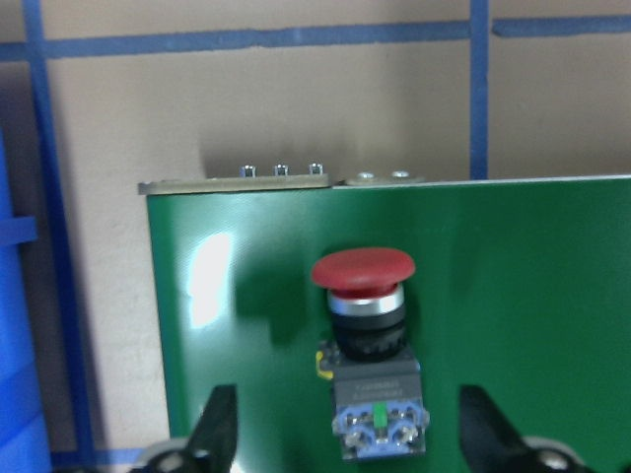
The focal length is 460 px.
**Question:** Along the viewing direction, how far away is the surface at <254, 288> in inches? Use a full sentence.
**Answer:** Looking through the camera, the surface at <254, 288> is about 8.6 inches away.

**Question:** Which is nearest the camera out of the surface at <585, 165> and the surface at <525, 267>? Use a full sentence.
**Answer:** Of the surface at <585, 165> and the surface at <525, 267>, the lower depth value goes to the surface at <525, 267>.

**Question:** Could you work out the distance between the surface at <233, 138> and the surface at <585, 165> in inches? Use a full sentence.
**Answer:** Taking depth into account, the surface at <233, 138> and the surface at <585, 165> are 8.9 inches apart.

